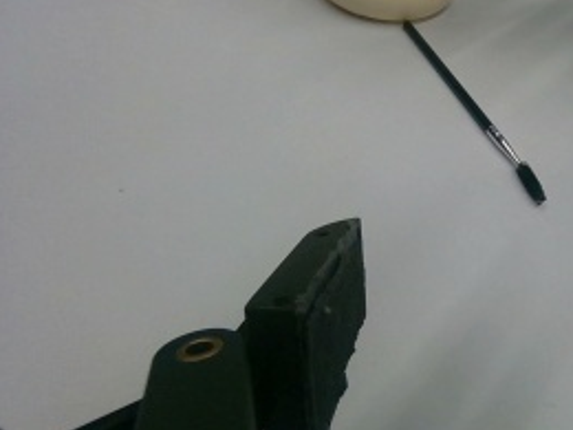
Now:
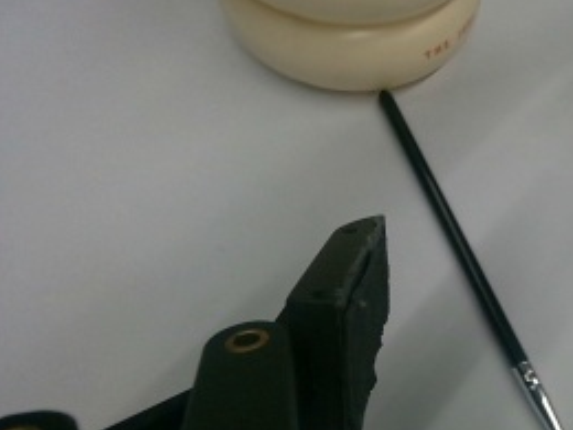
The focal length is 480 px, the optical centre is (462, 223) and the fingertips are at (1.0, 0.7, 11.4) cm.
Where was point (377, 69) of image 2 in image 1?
[405, 3]
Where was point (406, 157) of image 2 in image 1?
[434, 69]
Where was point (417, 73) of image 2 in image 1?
[427, 11]
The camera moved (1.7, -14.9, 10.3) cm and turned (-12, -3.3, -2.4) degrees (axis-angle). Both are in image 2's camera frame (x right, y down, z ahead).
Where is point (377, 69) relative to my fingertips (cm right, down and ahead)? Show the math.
Match in image 1: (405, 3)
Lens distortion: small
Without the rotation = (405, 3) rotated by (12, 3.3, 2.4) degrees = (440, -134)
Disparity in y = -134 − 69 = -203 px
Pixels from centre = -134 − 223 = -357 px
Depth = (focal length × move down − pixels from centre × move ahead) ÷ disparity = (480 × (-14.9) − (-357) × 10.3) ÷ (-203) = (-7152 − (-3677.1)) ÷ (-203) = -3474.9 ÷ (-203) = 17.1 cm
Right of the camera = (x − centre x) × depth ÷ focal length = (377 − 462) × 17.1 ÷ 480 = -3.0 cm
Down from the camera = (y − centre y) × depth ÷ focal length = (69 − 223) × 17.1 ÷ 480 = -5.5 cm
Offset = (right, down, depth) − fingertips = (-3.0, -5.5, 17.1) − (1.0, 0.7, 11.4) = (-4.0, -6.2, 5.7) cm
Between the fingers? no
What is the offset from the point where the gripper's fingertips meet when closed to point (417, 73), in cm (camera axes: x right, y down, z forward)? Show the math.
Match in image 1: (427, 11)
Lens distortion: small
Without the rotation = (427, 11) rotated by (12, 3.3, 2.4) degrees = (464, -124)
Disparity in y = -124 − 73 = -197 px
Pixels from centre = -124 − 223 = -347 px
Depth = (focal length × move down − pixels from centre × move ahead) ÷ disparity = (480 × (-14.9) − (-347) × 10.3) ÷ (-197) = (-7152 − (-3574.1)) ÷ (-197) = -3577.9 ÷ (-197) = 18.2 cm
Right of the camera = (x − centre x) × depth ÷ focal length = (417 − 462) × 18.2 ÷ 480 = -1.7 cm
Down from the camera = (y − centre y) × depth ÷ focal length = (73 − 223) × 18.2 ÷ 480 = -5.7 cm
Offset = (right, down, depth) − fingertips = (-1.7, -5.7, 18.2) − (1.0, 0.7, 11.4) = (-2.7, -6.4, 6.8) cm
Between the fingers? no
